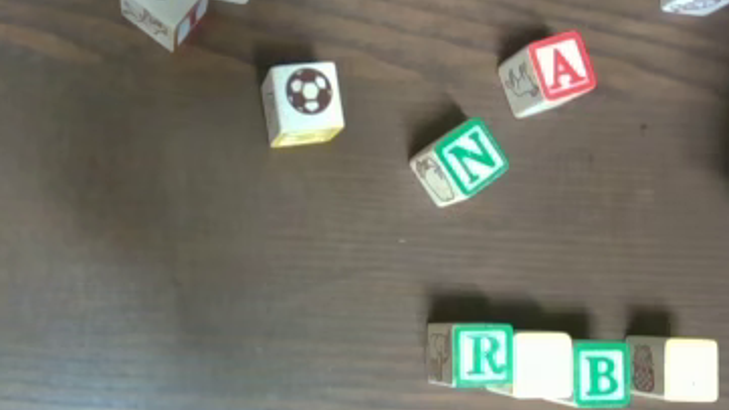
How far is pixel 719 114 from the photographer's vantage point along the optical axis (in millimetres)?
405

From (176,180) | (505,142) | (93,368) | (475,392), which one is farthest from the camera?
(505,142)

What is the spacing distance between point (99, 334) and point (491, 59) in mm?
244

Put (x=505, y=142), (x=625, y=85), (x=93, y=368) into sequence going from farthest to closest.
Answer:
(x=625, y=85)
(x=505, y=142)
(x=93, y=368)

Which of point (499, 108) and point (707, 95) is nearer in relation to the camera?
point (499, 108)

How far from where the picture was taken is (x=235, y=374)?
300mm

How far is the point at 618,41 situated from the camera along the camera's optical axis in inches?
15.43

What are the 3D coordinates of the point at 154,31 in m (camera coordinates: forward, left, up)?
(0.303, 0.099, 0.081)

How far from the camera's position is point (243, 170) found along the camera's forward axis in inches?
12.44

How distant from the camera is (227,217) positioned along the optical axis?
0.310 m

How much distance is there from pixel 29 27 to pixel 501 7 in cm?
24.2

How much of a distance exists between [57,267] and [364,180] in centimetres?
15.3

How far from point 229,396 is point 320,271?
7.4cm

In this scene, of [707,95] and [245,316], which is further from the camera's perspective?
[707,95]

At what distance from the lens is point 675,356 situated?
335 millimetres

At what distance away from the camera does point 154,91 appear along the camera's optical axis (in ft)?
1.012

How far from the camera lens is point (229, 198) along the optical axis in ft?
1.023

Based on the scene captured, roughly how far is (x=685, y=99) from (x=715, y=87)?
22 millimetres

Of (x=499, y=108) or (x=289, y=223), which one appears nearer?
(x=289, y=223)

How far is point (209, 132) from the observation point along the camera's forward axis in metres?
0.314

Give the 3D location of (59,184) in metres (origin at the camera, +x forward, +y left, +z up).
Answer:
(0.288, 0.141, 0.010)

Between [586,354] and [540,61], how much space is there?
0.465ft

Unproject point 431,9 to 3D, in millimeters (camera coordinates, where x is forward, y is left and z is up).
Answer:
(360, -33, 102)
